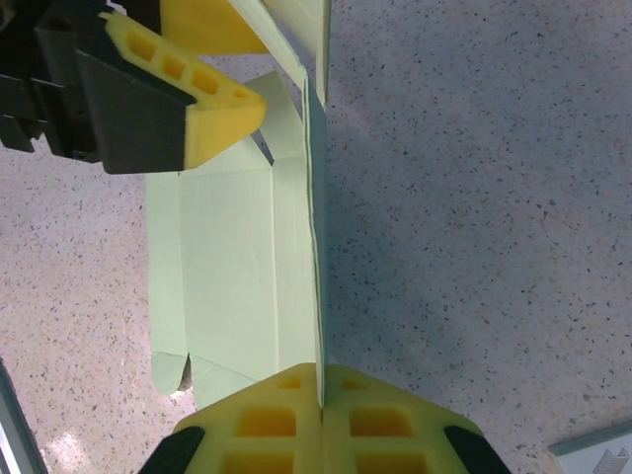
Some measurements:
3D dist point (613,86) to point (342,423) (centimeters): 32.9
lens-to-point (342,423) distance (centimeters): 6.7
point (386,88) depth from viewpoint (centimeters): 31.7
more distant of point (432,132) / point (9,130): point (432,132)
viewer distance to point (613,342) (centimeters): 24.7
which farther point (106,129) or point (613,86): point (613,86)
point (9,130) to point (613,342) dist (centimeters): 34.2
